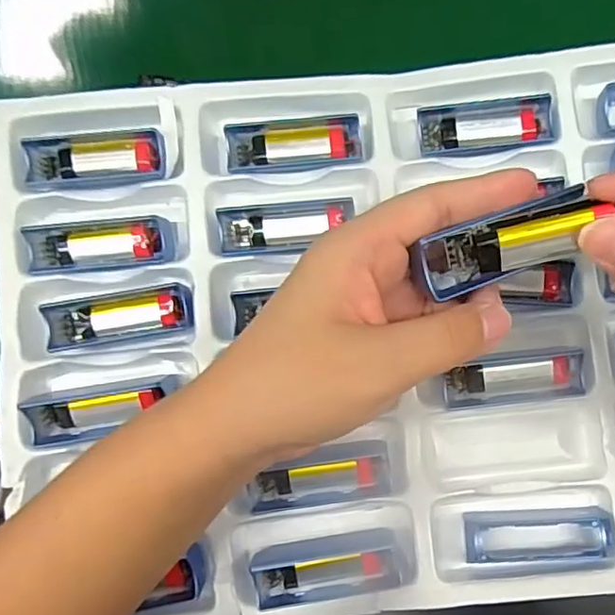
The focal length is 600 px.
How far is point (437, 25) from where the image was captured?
636 mm

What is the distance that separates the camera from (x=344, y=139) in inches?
14.42

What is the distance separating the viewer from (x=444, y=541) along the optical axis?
0.328m

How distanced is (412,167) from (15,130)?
0.763 ft

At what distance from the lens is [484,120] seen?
349mm

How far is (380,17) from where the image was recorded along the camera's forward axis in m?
0.635

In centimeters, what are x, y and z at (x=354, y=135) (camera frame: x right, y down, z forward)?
(3.1, -10.2, 36.6)

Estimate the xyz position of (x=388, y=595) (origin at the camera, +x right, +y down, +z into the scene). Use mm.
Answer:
(45, 155, 309)

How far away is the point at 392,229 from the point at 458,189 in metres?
0.033

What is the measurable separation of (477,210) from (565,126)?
0.486ft

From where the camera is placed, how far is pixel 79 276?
0.379 metres

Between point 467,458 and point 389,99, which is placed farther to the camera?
point 389,99

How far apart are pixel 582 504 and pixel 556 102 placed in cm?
23.7

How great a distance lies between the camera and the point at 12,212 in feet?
1.267

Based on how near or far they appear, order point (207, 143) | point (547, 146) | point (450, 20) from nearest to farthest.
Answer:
1. point (547, 146)
2. point (207, 143)
3. point (450, 20)

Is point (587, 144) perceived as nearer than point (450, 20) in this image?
Yes

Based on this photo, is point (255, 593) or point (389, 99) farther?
point (389, 99)

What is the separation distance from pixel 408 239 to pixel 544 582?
0.208 meters

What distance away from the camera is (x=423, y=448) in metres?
0.327

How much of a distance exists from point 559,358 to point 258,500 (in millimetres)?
185

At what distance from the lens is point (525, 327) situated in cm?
32.8

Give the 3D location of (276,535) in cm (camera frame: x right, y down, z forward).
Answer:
(-1.5, 13.2, 34.5)

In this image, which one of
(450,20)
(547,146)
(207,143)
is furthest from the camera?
(450,20)
